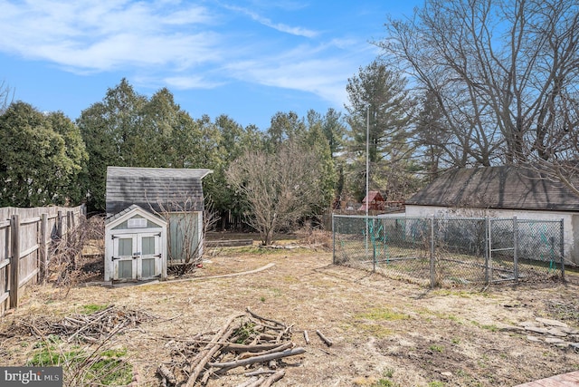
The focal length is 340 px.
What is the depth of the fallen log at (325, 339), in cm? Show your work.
Opposite edges: (315, 331), (332, 346)
Real size: about 34.1 cm
Size in pixels = sqrt((332 - 315)^2 + (346 - 331)^2) = 23 px
Distance from the camera = focal length * real size / size in pixels = 340 * 34.1 / 23 = 504.1 cm
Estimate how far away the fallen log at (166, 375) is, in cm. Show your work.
Opposite edges: (159, 365), (175, 385)
Real size: about 30.0 cm
Size in pixels = sqrt((175 - 159)^2 + (385 - 365)^2) = 26 px
Distance from the camera = focal length * real size / size in pixels = 340 * 30.0 / 26 = 392.3 cm
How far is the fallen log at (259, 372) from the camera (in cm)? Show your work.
Opposite edges: (243, 374), (275, 370)
Real size: about 38.9 cm
Size in pixels = sqrt((275 - 243)^2 + (374 - 370)^2) = 32 px
Distance from the camera = focal length * real size / size in pixels = 340 * 38.9 / 32 = 413.3 cm
